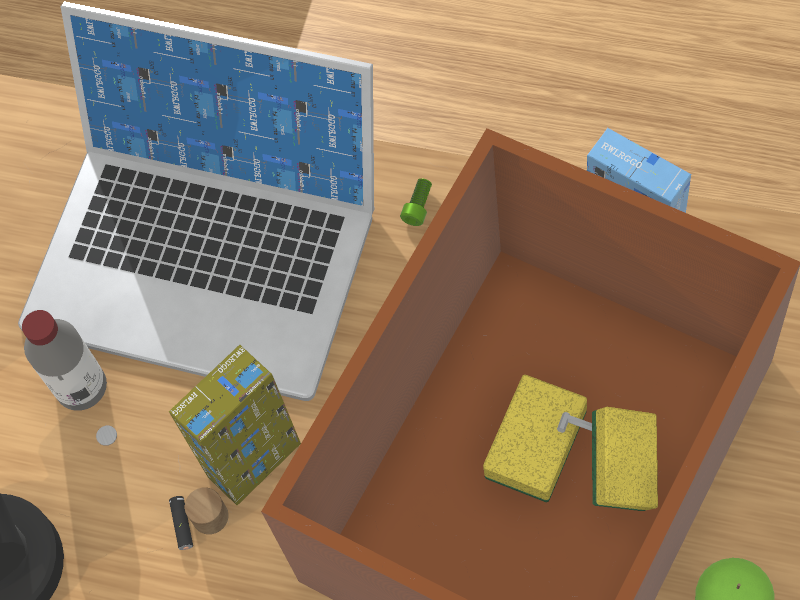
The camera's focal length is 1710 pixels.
1. What's the camera's distance to the spot at pixel <227, 434>?
1: 3.29 m 2: 1.50 m 3: 7.21 m
2
2. How far back from the lens is the box located at <236, 424>?
1: 1.50 m 2: 6.00 m 3: 3.00 m
1
3. Guess how far the spot at pixel <375, 86> is from the lens.
1: 2.62 m 2: 9.48 m 3: 4.99 m
1
4. How distant is the laptop located at <210, 197> from the box located at <236, 424>?
1: 0.34 m 2: 0.66 m
1
5. Estimate depth: the coin located at <106, 435>.
1: 1.16 m 2: 1.67 m
2
